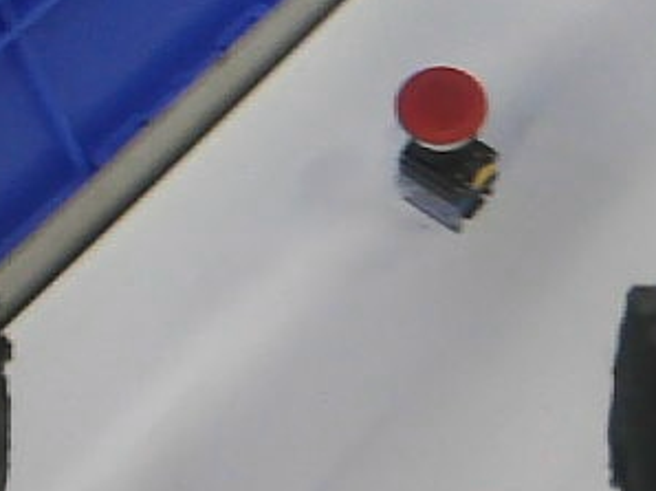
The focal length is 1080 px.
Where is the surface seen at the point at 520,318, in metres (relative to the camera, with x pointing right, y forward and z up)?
(0.083, 0.474, -0.031)

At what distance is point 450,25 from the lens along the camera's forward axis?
1.821 feet

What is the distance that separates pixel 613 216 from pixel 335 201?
12.6 cm

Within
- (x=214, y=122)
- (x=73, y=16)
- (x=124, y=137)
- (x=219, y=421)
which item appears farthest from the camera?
(x=214, y=122)

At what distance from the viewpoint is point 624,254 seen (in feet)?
1.584

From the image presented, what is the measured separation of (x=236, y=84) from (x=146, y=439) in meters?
0.178

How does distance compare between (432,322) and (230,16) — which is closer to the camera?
(432,322)

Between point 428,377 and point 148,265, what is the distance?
140 millimetres

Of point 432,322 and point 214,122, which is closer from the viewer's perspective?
point 432,322

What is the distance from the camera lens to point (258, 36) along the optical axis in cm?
52.7

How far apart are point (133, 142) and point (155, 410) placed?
12.3 centimetres

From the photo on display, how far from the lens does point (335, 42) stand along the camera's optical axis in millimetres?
558

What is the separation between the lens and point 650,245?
1.587 ft

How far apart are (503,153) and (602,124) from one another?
0.049 meters

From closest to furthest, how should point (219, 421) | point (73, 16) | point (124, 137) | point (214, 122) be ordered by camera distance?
point (73, 16), point (219, 421), point (124, 137), point (214, 122)

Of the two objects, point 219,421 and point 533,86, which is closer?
point 219,421

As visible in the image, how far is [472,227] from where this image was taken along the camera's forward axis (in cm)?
49.7

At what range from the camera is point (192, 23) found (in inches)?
19.26

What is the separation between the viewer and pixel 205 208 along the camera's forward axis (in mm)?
519

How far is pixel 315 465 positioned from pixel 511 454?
79mm

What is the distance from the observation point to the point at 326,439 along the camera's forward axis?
1.509ft

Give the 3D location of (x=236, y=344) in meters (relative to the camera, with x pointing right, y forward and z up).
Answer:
(-0.040, 0.484, -0.043)

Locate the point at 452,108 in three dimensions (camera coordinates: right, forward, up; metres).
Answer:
(0.051, 0.440, 0.056)
